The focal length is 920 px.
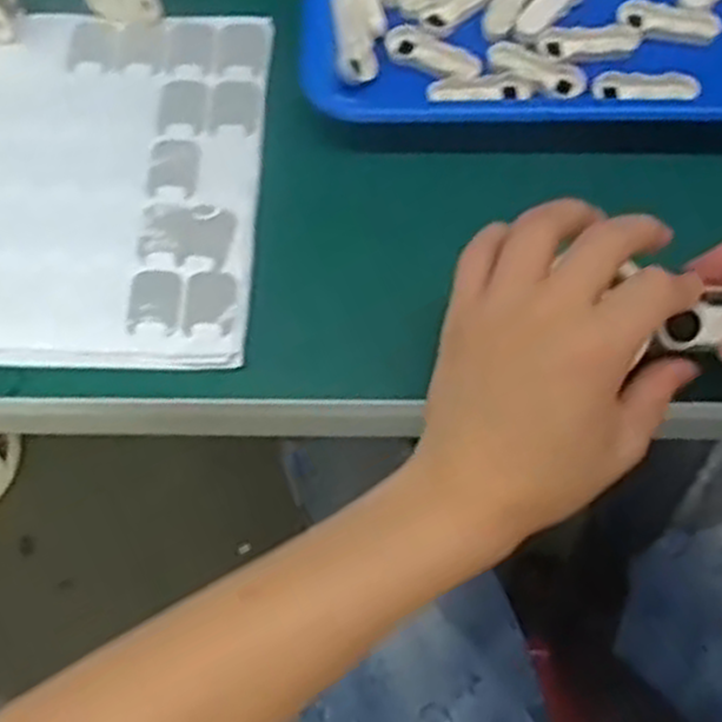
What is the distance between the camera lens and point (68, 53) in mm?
487

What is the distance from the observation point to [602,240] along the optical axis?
0.34m

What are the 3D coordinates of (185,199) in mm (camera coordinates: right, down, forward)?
(-87, -80, 456)

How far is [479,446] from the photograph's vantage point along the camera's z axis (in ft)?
1.11

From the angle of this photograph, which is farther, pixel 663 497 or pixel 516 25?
pixel 663 497

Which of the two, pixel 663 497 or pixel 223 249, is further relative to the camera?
pixel 663 497

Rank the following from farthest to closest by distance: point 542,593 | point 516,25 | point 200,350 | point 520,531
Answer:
1. point 542,593
2. point 516,25
3. point 200,350
4. point 520,531

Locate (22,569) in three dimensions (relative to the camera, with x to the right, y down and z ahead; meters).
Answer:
(-0.415, 0.256, 1.118)

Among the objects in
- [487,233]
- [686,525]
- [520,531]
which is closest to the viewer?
[520,531]

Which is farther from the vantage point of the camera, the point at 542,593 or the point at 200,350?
the point at 542,593

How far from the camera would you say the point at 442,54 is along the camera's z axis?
18.79 inches

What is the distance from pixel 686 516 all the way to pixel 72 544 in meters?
0.79

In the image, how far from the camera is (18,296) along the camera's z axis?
0.43 metres

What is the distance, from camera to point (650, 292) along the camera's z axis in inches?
13.39

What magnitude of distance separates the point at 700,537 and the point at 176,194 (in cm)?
36.2

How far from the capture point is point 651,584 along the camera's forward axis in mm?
567

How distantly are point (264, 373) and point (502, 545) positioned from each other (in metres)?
0.15

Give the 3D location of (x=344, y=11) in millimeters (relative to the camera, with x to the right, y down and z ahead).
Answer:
(-9, -177, 468)

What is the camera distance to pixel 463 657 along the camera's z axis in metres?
0.52

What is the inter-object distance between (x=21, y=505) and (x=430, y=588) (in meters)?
0.90

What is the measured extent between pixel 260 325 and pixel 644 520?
292mm

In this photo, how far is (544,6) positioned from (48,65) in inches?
10.26

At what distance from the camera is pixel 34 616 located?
1.12 m
